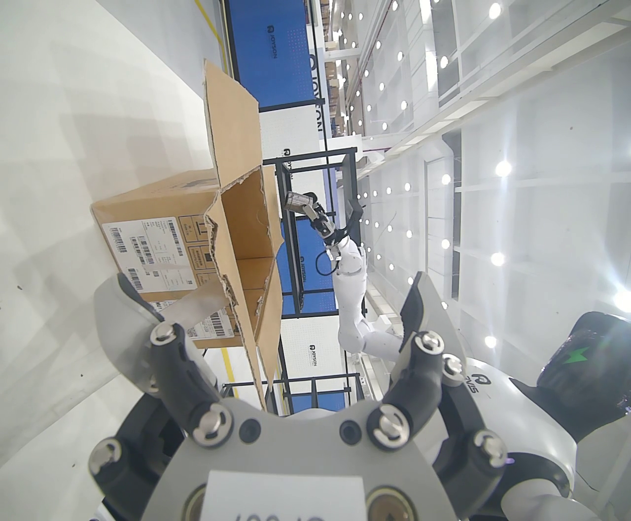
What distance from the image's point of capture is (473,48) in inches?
141.88

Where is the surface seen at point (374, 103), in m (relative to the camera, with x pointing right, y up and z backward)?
(1.934, 4.278, -6.096)

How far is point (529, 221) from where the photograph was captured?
3.555 m

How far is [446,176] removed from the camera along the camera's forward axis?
15.950 feet

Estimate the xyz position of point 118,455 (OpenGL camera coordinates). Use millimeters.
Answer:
(-53, -56, -63)

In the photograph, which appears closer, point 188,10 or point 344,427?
point 344,427

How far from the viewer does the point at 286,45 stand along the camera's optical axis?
2.776 metres

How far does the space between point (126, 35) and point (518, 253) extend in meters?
5.192

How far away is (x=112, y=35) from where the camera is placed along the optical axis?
30.1 centimetres

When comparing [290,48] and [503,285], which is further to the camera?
[503,285]

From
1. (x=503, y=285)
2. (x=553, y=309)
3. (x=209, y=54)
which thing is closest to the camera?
(x=209, y=54)

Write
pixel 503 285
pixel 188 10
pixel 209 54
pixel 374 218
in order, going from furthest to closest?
pixel 374 218, pixel 503 285, pixel 209 54, pixel 188 10

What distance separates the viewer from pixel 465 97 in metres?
3.782

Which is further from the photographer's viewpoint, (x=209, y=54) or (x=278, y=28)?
(x=278, y=28)

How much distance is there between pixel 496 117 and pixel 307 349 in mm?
5111

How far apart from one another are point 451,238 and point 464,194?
90.5 centimetres

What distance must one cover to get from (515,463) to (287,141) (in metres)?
3.375

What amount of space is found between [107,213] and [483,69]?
5583 mm

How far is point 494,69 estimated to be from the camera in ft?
11.150

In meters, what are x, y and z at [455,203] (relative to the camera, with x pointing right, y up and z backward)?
(3.185, 1.274, -4.765)

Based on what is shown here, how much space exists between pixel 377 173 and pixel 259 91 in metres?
4.889

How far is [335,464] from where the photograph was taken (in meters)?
0.050

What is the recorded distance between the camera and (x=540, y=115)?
3.241 meters
